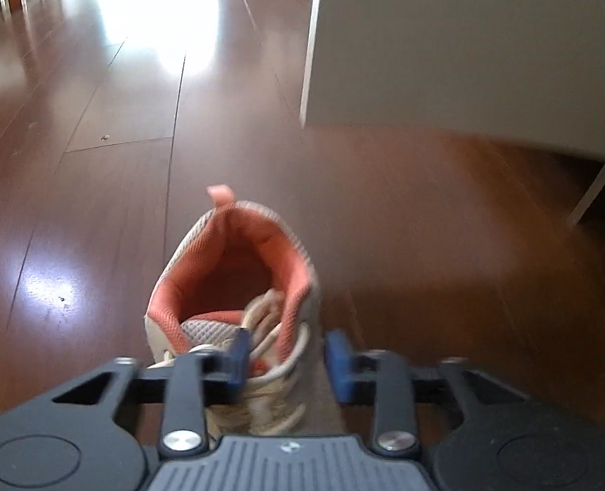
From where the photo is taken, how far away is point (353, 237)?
1.101 ft

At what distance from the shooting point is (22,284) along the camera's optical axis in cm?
25.4

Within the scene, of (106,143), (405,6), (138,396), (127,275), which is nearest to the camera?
(138,396)

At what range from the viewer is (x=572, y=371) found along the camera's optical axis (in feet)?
0.88

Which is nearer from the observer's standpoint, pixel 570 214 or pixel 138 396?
pixel 138 396

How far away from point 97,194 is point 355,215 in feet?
0.88

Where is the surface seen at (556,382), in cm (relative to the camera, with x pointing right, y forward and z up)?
(24.0, 26.0, -12.4)

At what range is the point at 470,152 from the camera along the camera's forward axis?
18.74 inches

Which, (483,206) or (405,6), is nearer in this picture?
(405,6)

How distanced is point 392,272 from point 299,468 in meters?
0.28

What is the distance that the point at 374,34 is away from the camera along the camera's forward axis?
0.618 ft

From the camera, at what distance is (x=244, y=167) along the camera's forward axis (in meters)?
0.38

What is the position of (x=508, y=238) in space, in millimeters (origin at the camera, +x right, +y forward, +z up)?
(239, 370, 10)

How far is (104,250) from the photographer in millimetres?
289

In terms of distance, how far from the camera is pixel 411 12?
7.02 inches

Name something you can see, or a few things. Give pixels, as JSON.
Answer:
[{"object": "white cabinet", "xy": [495, 31]}]

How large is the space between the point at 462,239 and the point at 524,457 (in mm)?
337

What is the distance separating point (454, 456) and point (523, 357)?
0.29 metres
